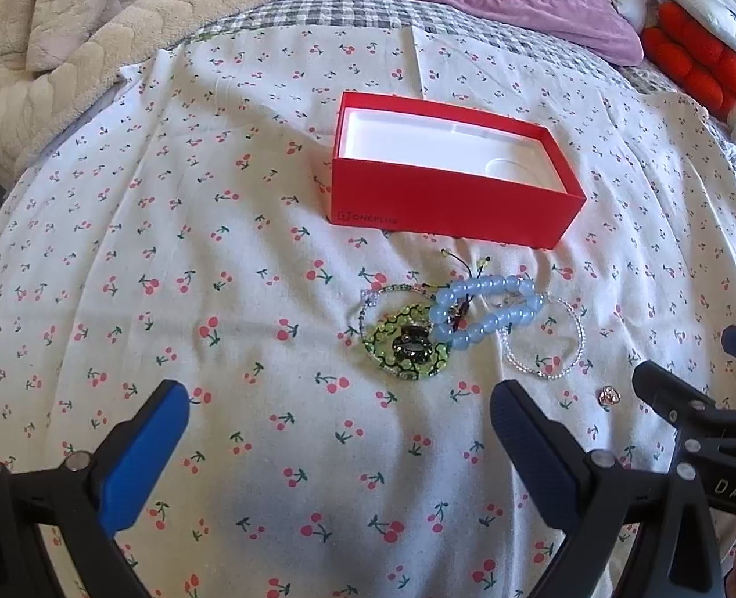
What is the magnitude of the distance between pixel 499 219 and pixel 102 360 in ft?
0.93

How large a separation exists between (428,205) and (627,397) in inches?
7.78

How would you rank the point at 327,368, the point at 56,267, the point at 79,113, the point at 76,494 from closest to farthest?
1. the point at 76,494
2. the point at 327,368
3. the point at 56,267
4. the point at 79,113

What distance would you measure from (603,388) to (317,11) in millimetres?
529

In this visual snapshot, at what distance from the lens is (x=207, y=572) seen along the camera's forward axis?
0.423 ft

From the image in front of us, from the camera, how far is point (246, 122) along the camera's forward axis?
28.1 cm

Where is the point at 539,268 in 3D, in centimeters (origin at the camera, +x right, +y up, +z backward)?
(12.8, 2.1, -24.4)

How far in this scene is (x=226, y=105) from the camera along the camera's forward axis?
0.959 feet

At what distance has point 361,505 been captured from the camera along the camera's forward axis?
6.28 inches

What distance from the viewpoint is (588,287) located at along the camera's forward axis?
0.24m

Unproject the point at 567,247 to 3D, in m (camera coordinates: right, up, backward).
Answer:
(0.162, 0.040, -0.256)

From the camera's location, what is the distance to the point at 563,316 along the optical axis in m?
0.23

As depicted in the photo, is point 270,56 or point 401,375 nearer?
point 401,375

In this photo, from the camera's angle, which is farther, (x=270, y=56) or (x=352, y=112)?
(x=270, y=56)

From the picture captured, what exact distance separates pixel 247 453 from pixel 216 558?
63 millimetres

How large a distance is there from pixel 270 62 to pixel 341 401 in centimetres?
36.7

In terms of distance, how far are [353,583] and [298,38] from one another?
0.49 metres

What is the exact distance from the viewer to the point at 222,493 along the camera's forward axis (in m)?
0.15

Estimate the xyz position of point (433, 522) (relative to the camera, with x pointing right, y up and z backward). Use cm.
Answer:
(3.6, -11.6, -15.8)

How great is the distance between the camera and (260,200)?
24.4 centimetres

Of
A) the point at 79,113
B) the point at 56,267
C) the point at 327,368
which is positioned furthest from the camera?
the point at 79,113

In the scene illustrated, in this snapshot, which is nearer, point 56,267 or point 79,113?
point 56,267

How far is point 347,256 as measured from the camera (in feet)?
0.75
